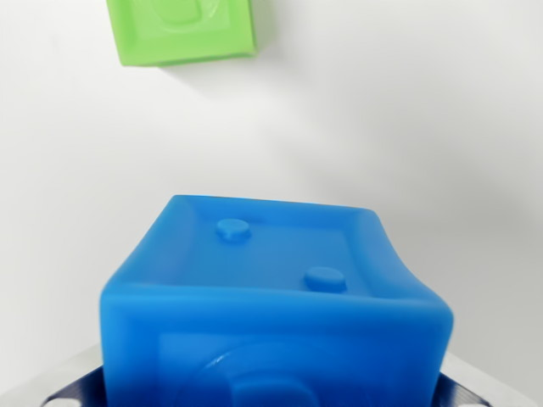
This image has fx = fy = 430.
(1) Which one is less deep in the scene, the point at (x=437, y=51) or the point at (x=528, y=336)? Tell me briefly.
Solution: the point at (x=437, y=51)
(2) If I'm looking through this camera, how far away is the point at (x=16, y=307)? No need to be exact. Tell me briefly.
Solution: Looks like 0.26 metres.
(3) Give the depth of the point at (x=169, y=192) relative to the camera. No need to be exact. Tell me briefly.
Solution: The camera is 0.24 metres from the point at (x=169, y=192).
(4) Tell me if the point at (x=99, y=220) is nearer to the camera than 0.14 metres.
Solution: No
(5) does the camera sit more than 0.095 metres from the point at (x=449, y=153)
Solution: Yes
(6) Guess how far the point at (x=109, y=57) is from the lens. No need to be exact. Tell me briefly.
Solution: 0.22 metres.
